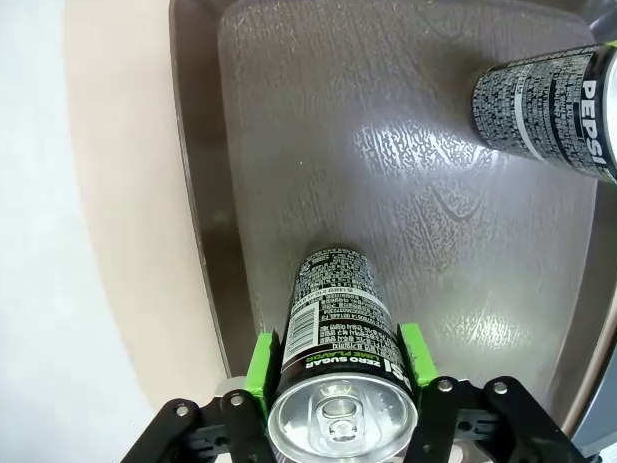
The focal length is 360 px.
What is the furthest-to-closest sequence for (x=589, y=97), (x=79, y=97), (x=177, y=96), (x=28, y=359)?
(x=28, y=359) > (x=79, y=97) > (x=177, y=96) > (x=589, y=97)

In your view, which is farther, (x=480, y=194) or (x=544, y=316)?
(x=544, y=316)

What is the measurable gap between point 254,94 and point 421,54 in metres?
0.09

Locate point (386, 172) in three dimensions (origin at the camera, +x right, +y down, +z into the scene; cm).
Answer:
(4.4, -3.4, 19.9)

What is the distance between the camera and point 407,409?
0.317ft

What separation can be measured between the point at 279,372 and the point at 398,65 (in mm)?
164

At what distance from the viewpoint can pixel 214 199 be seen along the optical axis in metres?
0.19

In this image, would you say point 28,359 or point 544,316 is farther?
point 28,359

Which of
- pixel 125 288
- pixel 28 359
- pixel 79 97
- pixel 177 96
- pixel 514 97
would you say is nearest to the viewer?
pixel 514 97

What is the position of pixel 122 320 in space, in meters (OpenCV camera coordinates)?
(-0.139, 0.064, 0.239)

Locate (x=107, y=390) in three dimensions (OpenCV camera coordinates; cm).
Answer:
(-18.2, 13.9, 26.7)

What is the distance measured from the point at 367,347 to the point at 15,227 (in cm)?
27.3

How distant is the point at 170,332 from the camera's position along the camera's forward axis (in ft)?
0.79

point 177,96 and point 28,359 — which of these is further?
point 28,359

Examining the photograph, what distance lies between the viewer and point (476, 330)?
235 mm

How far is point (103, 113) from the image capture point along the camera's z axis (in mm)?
190

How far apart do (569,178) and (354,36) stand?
0.544ft

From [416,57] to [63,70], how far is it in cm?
21.7

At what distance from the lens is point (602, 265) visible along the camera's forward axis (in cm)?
20.6

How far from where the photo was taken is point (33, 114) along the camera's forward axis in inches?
7.43

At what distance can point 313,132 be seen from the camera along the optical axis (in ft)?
0.63

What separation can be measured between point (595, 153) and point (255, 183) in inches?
6.58

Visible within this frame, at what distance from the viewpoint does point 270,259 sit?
0.22 metres
